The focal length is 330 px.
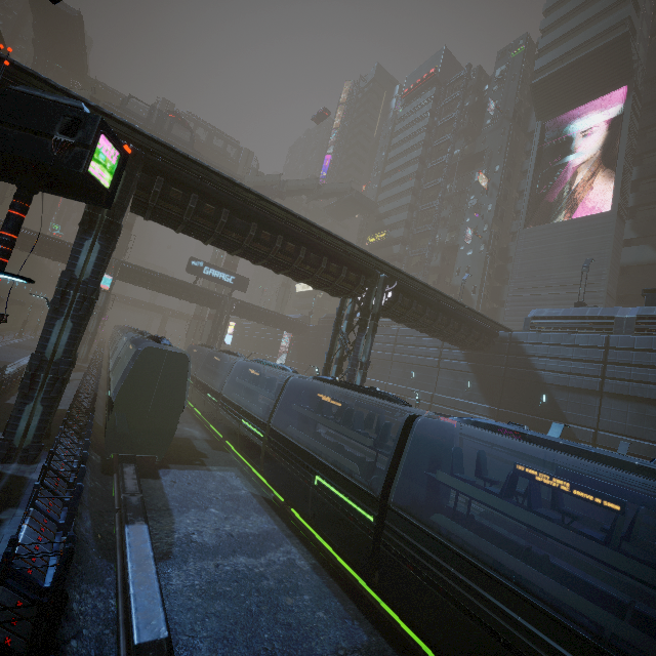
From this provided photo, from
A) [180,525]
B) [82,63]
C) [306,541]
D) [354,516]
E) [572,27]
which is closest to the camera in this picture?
[354,516]

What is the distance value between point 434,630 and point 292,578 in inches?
180

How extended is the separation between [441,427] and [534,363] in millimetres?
17325

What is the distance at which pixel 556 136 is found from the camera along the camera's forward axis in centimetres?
4638

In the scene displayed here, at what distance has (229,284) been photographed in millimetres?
41875

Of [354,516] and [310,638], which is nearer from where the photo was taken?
[310,638]

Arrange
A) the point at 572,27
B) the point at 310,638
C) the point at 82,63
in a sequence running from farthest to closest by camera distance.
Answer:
the point at 82,63
the point at 572,27
the point at 310,638

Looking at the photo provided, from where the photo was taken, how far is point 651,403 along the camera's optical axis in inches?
724

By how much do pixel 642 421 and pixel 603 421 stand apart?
1.76m

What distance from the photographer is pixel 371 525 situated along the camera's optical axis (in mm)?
9703

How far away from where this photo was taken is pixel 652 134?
34188 millimetres

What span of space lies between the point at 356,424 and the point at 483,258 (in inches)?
1560

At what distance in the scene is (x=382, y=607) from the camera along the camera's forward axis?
975 centimetres

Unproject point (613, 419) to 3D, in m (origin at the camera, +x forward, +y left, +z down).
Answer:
(19.50, -16.97, 5.45)

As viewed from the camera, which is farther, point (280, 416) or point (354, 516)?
point (280, 416)

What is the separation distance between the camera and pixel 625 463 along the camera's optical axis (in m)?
6.49

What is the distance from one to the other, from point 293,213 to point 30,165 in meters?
9.58

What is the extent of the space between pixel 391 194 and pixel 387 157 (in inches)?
387

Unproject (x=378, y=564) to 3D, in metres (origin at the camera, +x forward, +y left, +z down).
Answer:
(9.28, -1.44, 6.69)

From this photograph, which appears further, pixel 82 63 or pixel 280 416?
pixel 82 63

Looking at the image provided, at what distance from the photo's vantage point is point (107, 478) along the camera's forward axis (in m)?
13.7

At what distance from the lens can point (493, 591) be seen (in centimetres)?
679

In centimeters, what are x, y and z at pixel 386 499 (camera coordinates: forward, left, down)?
(986, -177, 516)
